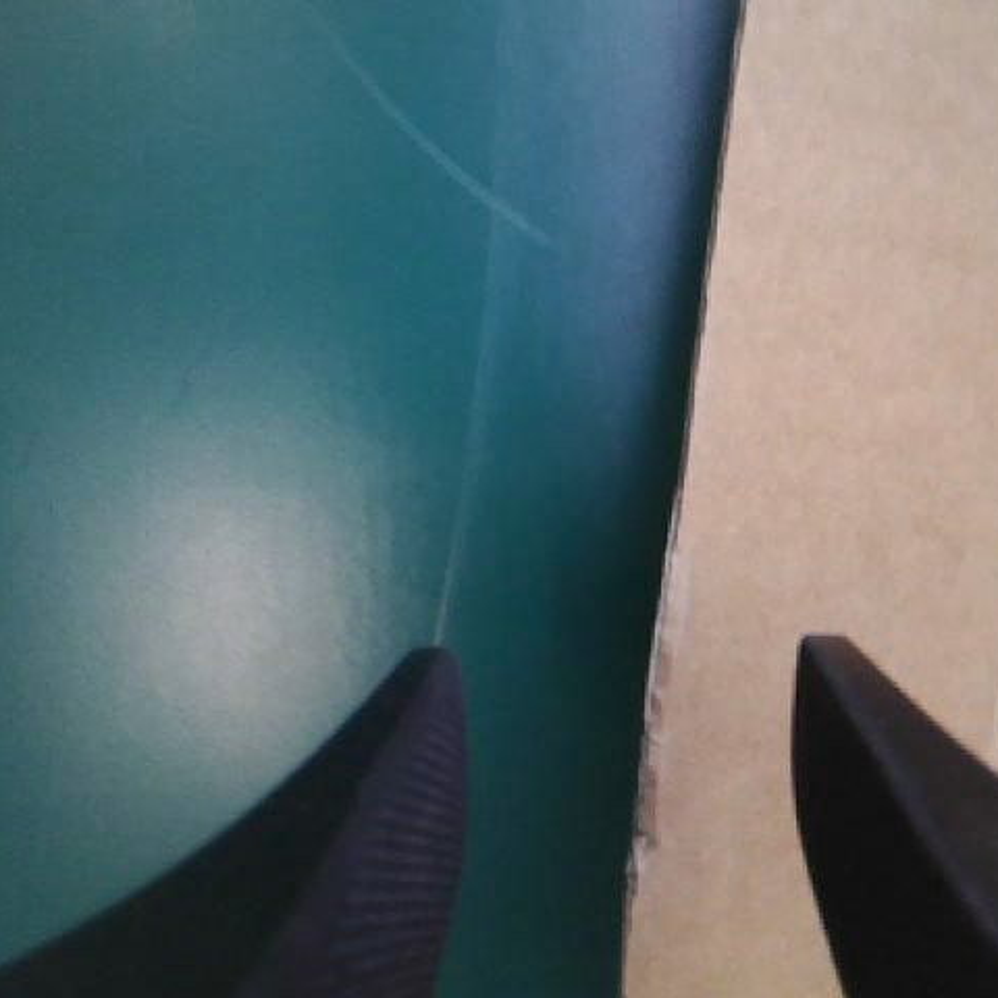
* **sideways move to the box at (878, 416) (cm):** 5.5 right
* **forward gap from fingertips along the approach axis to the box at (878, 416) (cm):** 10.7
